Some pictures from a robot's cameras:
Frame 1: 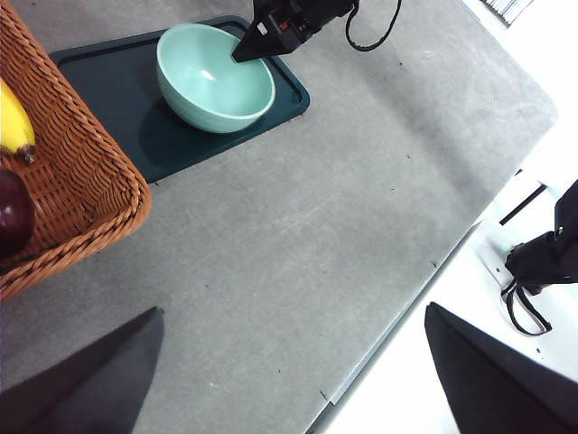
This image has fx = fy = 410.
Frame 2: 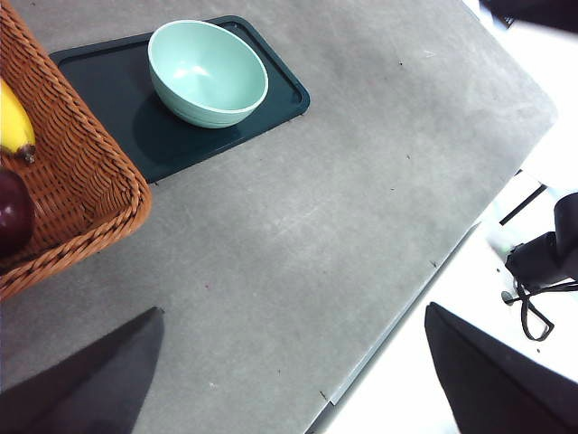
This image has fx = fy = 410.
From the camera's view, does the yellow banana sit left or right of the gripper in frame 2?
Left

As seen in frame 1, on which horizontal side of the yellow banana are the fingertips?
Right

